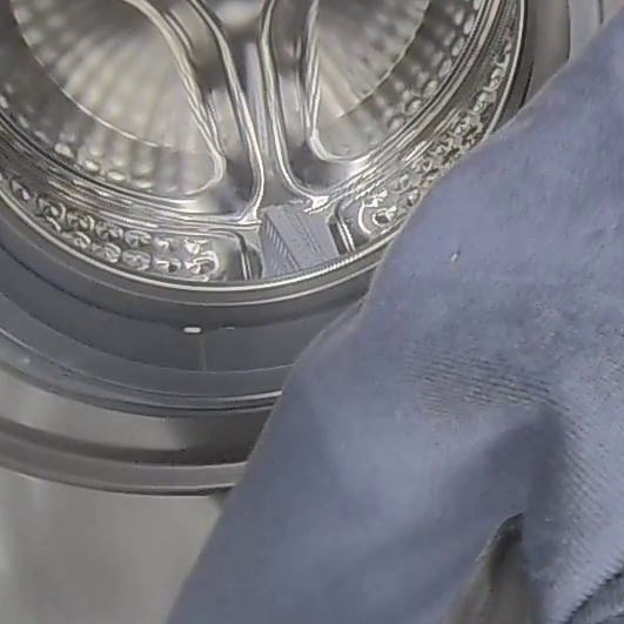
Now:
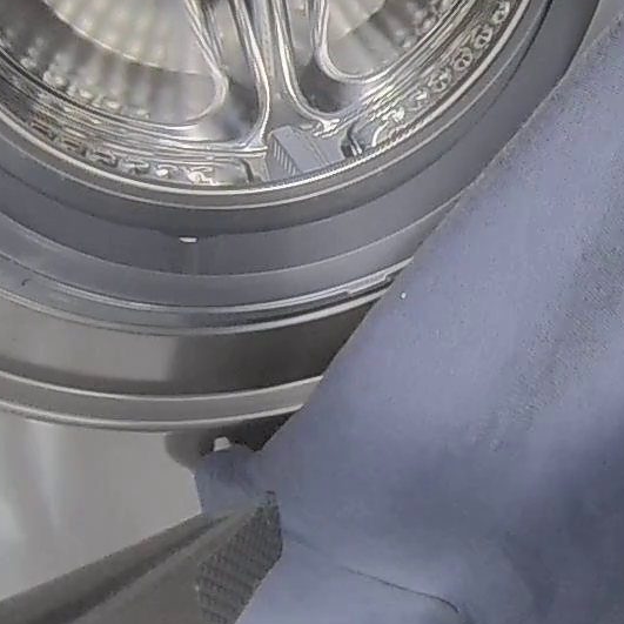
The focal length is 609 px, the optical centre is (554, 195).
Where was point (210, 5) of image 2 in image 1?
[210, 90]
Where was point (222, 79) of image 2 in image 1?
[220, 159]
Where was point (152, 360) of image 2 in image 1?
[163, 437]
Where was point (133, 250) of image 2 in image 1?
[148, 346]
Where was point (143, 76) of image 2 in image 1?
[146, 153]
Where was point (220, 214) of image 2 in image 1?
[222, 310]
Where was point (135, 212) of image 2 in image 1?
[144, 307]
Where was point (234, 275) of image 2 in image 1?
[238, 371]
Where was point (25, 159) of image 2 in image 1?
[52, 261]
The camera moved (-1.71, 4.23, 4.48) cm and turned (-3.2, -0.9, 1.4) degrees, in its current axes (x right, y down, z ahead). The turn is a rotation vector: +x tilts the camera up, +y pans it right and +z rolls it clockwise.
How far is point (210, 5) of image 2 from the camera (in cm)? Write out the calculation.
Same point in image 1: (210, 90)
Lens distortion: too large to triangulate
Depth ≈ 43.0 cm
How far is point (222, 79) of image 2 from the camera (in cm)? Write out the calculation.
Same point in image 1: (220, 159)
Lens distortion: too large to triangulate
Depth ≈ 46.9 cm
